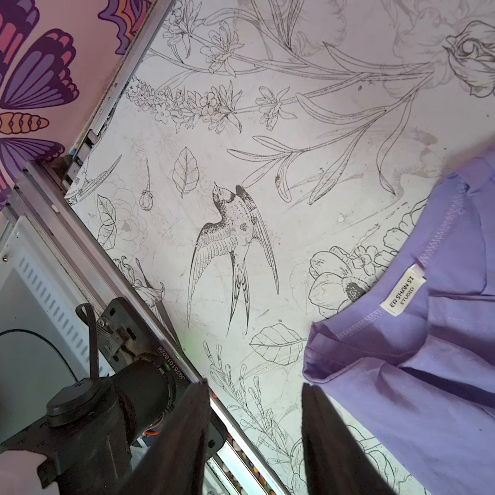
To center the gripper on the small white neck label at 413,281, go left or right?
right

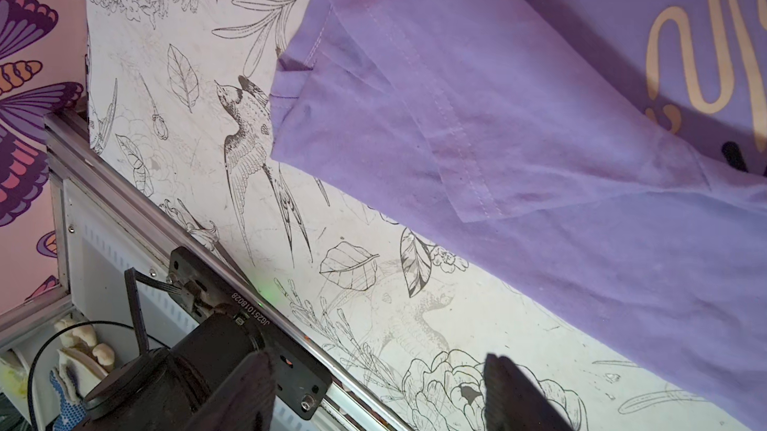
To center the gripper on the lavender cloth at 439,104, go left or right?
right

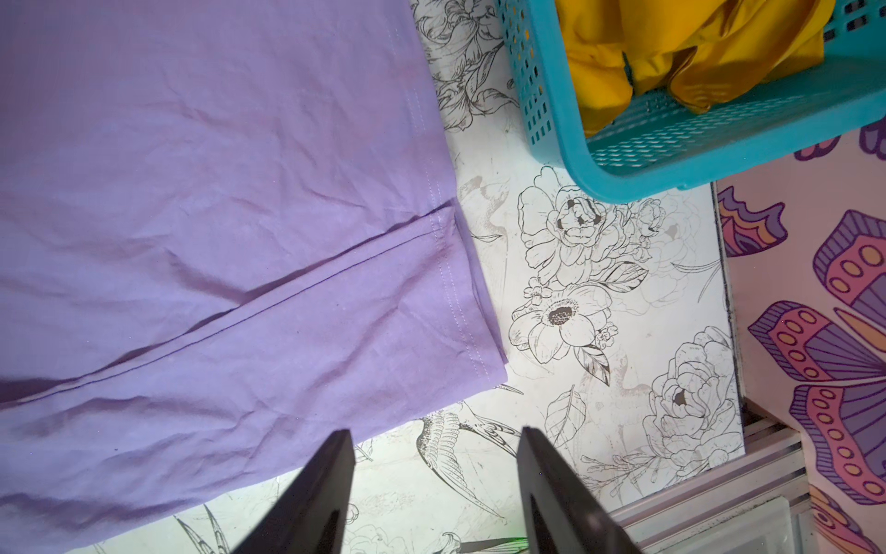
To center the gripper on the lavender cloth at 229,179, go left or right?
left

